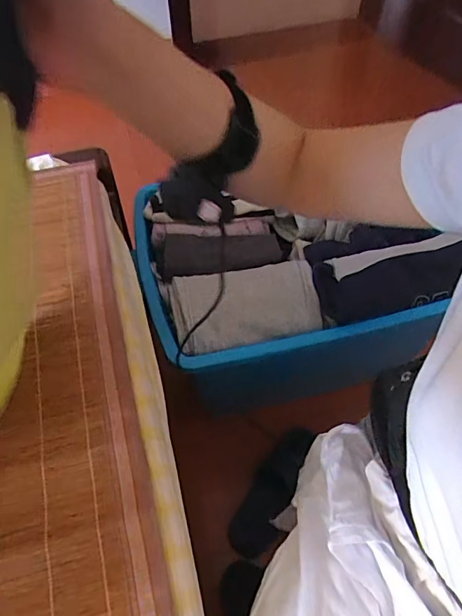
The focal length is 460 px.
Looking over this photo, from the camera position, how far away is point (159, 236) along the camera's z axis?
2.870ft

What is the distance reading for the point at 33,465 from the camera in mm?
480

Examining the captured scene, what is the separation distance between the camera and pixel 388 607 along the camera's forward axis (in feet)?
1.46

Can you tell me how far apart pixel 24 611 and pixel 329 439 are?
36.6cm

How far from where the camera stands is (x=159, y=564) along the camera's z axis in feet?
1.42

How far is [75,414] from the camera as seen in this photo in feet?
1.69

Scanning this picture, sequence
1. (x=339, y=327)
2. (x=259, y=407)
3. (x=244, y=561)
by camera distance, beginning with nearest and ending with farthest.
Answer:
(x=339, y=327) → (x=244, y=561) → (x=259, y=407)

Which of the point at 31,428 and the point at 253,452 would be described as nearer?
the point at 31,428

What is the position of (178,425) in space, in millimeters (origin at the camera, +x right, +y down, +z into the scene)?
(-109, 245, 955)

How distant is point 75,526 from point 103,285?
31.1 cm

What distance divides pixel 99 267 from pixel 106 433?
10.01 inches

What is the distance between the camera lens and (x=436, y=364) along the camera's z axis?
0.33 metres

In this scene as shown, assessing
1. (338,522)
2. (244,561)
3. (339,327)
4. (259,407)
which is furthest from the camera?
(259,407)

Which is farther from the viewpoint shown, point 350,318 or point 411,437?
point 350,318

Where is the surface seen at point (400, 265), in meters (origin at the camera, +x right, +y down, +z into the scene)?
(0.284, -0.071, 0.764)

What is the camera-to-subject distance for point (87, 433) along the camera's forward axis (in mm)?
500

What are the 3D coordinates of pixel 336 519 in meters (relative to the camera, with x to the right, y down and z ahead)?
(0.112, 0.223, 0.483)

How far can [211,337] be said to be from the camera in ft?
2.39

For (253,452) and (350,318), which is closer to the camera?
(350,318)

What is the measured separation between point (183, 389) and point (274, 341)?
0.946 ft

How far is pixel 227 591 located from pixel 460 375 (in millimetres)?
702

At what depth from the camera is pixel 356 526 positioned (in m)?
0.47

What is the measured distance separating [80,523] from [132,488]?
57 millimetres
